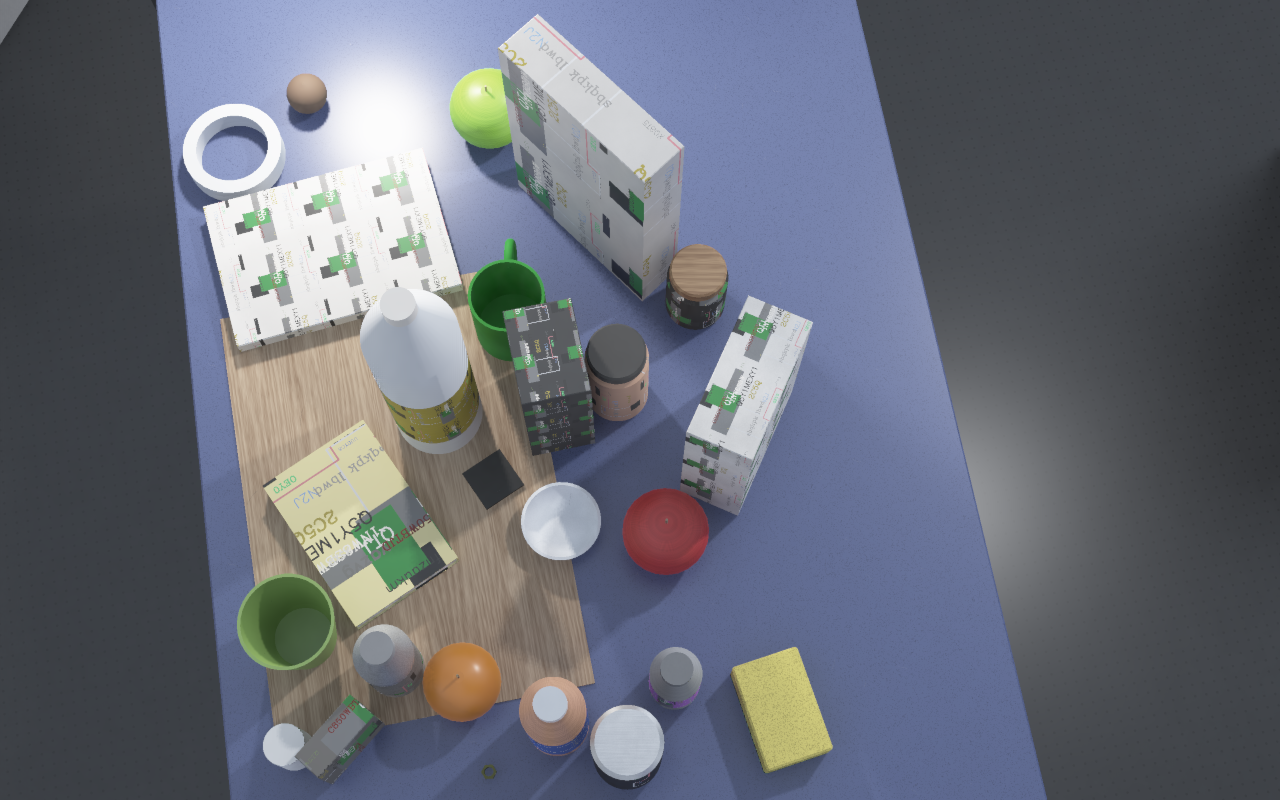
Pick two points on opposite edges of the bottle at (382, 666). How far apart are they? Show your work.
Real size: about 5.3 cm
Endpoints: (367, 682), (409, 640)
Size in the image = sqrt((409 - 367)^2 + (682 - 640)^2) = 59 px
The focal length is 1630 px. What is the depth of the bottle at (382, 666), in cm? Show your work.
Depth = focal length * real size / size in the image = 1630 * 5.3 / 59 = 146.4 cm
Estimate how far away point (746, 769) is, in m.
1.557
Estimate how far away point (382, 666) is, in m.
1.470
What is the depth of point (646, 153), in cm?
143.1
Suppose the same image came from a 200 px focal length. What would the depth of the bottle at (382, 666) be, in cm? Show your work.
Depth = focal length * real size / size in the image = 200 * 5.3 / 59 = 18.0 cm
